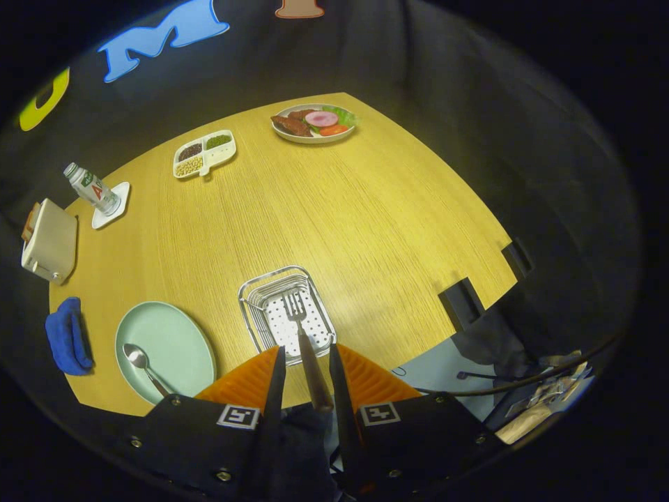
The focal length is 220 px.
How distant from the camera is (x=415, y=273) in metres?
0.319

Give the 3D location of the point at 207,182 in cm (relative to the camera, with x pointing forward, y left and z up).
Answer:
(39.1, 25.9, 16.7)

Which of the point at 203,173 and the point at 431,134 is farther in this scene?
the point at 431,134

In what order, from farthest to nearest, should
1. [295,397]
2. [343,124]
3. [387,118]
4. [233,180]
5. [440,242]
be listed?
[387,118]
[343,124]
[233,180]
[440,242]
[295,397]

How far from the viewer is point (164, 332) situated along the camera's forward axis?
9.61 inches

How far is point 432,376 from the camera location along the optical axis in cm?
98.1

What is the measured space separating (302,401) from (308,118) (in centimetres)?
64.4

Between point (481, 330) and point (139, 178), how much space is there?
1.364m

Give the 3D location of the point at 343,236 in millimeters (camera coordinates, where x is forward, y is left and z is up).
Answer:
(344, -14, 25)

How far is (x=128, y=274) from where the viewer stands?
0.284 m

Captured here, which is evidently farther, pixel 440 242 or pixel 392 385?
pixel 440 242

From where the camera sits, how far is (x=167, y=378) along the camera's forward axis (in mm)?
213

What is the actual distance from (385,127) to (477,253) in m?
0.422

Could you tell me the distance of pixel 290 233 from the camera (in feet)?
1.133

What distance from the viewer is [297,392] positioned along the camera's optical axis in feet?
0.779

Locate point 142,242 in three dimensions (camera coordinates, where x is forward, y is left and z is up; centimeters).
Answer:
(31.8, 37.1, 2.1)

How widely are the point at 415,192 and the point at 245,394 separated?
0.425 m

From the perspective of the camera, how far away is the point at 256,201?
0.372 meters

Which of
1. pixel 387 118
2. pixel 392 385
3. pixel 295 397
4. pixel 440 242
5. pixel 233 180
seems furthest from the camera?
pixel 387 118

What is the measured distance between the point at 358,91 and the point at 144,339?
3.127ft

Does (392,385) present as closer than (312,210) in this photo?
Yes

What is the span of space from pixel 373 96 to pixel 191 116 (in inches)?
22.89

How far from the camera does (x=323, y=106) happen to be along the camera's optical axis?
0.494 m
